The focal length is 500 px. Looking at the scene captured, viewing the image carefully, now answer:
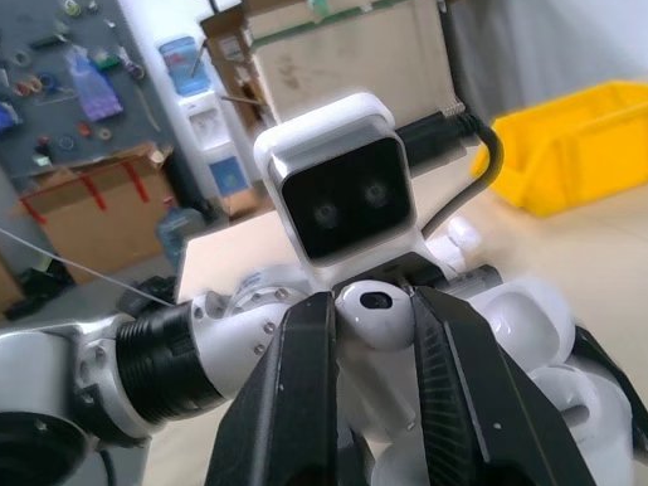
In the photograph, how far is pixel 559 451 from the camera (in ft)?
0.191

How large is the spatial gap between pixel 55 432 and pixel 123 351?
45 mm

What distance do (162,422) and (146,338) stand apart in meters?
0.045

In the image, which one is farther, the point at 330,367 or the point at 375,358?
the point at 375,358

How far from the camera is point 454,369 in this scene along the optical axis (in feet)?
0.222

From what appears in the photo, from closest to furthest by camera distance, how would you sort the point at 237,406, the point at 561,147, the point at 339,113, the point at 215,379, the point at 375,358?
1. the point at 237,406
2. the point at 375,358
3. the point at 339,113
4. the point at 215,379
5. the point at 561,147

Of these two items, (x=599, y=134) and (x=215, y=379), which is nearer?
(x=215, y=379)

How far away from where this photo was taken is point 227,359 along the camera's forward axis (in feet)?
0.787

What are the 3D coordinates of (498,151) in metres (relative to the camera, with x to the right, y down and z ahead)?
(0.073, -0.038, 0.206)

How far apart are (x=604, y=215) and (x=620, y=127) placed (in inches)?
3.50

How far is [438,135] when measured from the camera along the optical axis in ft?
0.589

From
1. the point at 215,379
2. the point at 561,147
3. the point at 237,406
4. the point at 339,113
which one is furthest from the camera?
the point at 561,147

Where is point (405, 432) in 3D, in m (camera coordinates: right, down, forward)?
(0.018, 0.042, 0.109)

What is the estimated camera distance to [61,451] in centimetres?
23.3

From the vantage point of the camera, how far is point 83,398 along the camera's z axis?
24.2cm

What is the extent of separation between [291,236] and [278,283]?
8.5cm

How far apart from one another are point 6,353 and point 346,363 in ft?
0.693

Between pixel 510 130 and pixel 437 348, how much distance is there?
534 mm

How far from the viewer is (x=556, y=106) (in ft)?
1.823

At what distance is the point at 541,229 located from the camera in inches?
17.79

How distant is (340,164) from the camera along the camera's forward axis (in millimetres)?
157

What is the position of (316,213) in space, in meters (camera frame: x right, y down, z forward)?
(-0.002, -0.010, 0.164)
